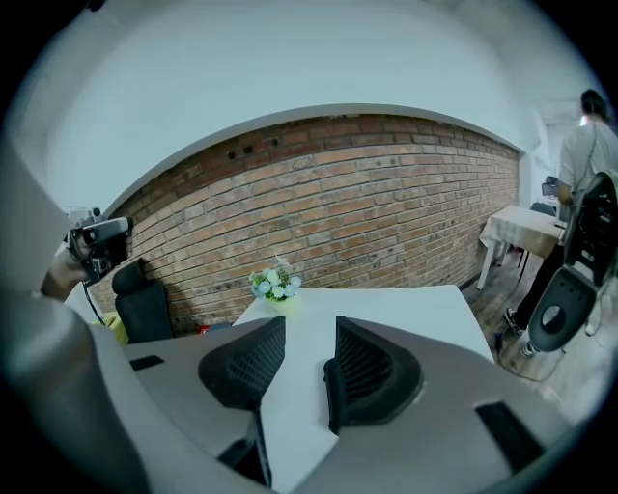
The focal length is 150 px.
### Work out how far the point at (319, 154) is from the point at (295, 362). Answer in mm. Leave out the unit.
747

### Work out how far the point at (319, 154) is from the camera's viewpoint. Answer in mm. Leave out the unit.
572

### Identify whichever of the point at (252, 297) and the point at (203, 155) lies farther from the camera.
point at (252, 297)

### Quick check: how far is the point at (323, 234) from the point at (203, 155) (mm)? Leave out the unit.
669

### How much distance separates the camera from the point at (390, 197) (mm)? Leave out the unit.
665

### ok so the point at (295, 362) and the point at (336, 231), which one is further away from the camera in this shot
point at (336, 231)

### Camera distance of the point at (323, 234) (mm)? Leave out the unit.
691

### What's the distance between the point at (390, 197) and the point at (336, 231) (mm)? Leave out the unit.
333

